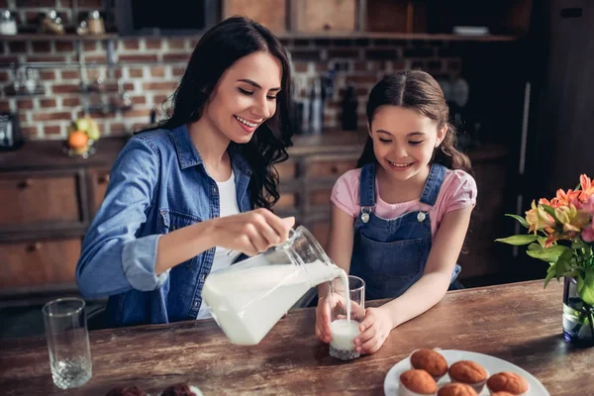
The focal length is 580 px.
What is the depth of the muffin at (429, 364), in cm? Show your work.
Edge pixels: (412, 353), (447, 371)
Physical size ≈ 6.6 cm
Size in pixels = √((447 − 412)² + (371 − 353)²) = 39 px
Depth = focal length × physical size ÷ size in pixels = 580 × 6.6 ÷ 39 = 98.2 cm
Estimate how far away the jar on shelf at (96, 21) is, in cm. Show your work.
Edge pixels: (96, 9), (96, 35)
Physical size ≈ 12.5 cm
Size in pixels = 35 − 9 = 26 px
Depth = focal length × physical size ÷ size in pixels = 580 × 12.5 ÷ 26 = 278.8 cm
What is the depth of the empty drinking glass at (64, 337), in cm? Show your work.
Edge pixels: (62, 297), (74, 388)
Physical size ≈ 15.5 cm
Size in pixels = √((74 − 62)² + (388 − 297)²) = 92 px
Depth = focal length × physical size ÷ size in pixels = 580 × 15.5 ÷ 92 = 97.7 cm
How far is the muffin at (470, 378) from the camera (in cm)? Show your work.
Edge pixels: (449, 366), (486, 382)
Physical size ≈ 6.5 cm
Size in pixels = √((486 − 449)² + (382 − 366)²) = 40 px
Depth = focal length × physical size ÷ size in pixels = 580 × 6.5 ÷ 40 = 94.2 cm
